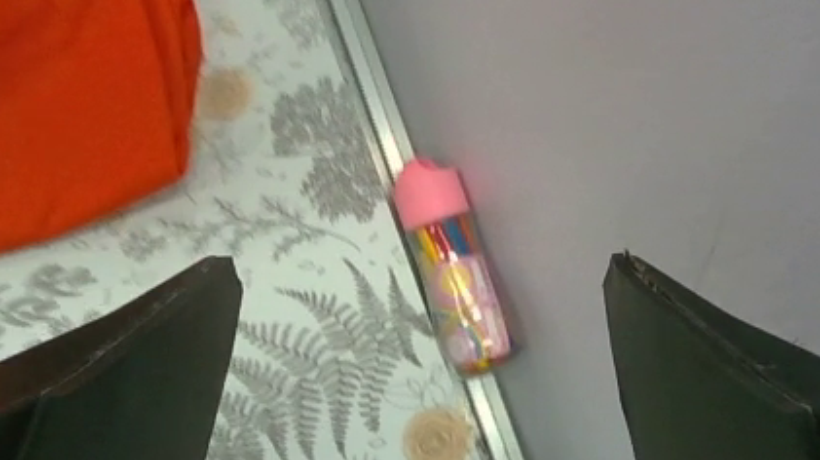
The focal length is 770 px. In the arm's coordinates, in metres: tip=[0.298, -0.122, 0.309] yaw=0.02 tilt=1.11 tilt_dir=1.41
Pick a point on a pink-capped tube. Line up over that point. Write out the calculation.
Pink-capped tube: at (433, 207)
Where the gripper would land: (245, 312)
Gap right in the picture ~ 0.103 m
Gap up in the picture ~ 0.062 m
Picture right, in the arm's axes = (cos(yaw), sin(yaw)) = (cos(0.02), sin(0.02)) = (1.000, 0.020)
Picture up, in the arm's axes = (-sin(yaw), cos(yaw)) = (-0.020, 1.000)
Move = gap right * picture right + gap up * picture up = 0.103 * (1.000, 0.020) + 0.062 * (-0.020, 1.000) = (0.102, 0.064) m
Target = tip + move = (0.298, -0.122) + (0.102, 0.064) = (0.400, -0.058) m
Distance to move = sqrt(0.102**2 + 0.064**2) = 0.120 m
Lined up already (within 0.02 m)? 0.120 >= 0.02, so no
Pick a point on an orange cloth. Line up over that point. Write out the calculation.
Orange cloth: at (4, 41)
Where the gripper would land: (245, 312)
Gap right in the picture ~ -0.127 m
Gap up in the picture ~ 0.128 m
Picture right, in the arm's axes = (cos(yaw), sin(yaw)) = (cos(0.02), sin(0.02)) = (1.000, 0.020)
Picture up, in the arm's axes = (-sin(yaw), cos(yaw)) = (-0.020, 1.000)
Move = gap right * picture right + gap up * picture up = -0.127 * (1.000, 0.020) + 0.128 * (-0.020, 1.000) = (-0.130, 0.125) m
Target = tip + move = (0.298, -0.122) + (-0.130, 0.125) = (0.168, 0.003) m
Distance to move = sqrt((-0.130)**2 + 0.125**2) = 0.180 m
Lined up already (within 0.02 m)? 0.180 >= 0.02, so no
